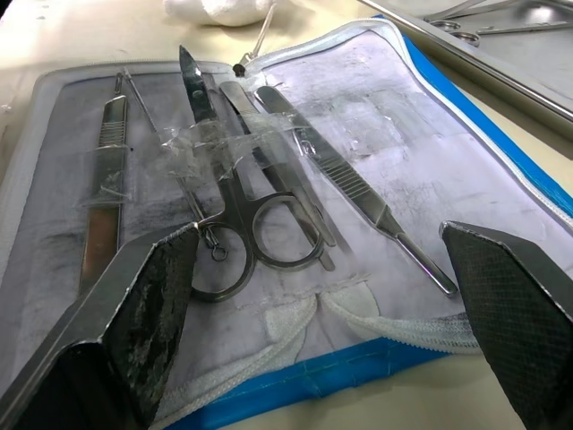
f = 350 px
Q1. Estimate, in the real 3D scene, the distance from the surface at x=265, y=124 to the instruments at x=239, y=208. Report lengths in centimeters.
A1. 4.5 centimeters

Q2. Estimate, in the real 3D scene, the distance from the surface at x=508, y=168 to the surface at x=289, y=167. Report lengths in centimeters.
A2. 7.3 centimeters

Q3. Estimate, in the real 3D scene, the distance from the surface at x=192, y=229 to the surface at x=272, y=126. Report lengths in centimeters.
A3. 5.7 centimeters

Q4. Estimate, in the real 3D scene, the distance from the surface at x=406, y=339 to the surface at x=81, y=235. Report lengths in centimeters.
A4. 9.3 centimeters

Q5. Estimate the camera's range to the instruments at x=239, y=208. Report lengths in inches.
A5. 4.2 inches

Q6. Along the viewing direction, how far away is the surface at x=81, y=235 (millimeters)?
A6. 102 millimeters

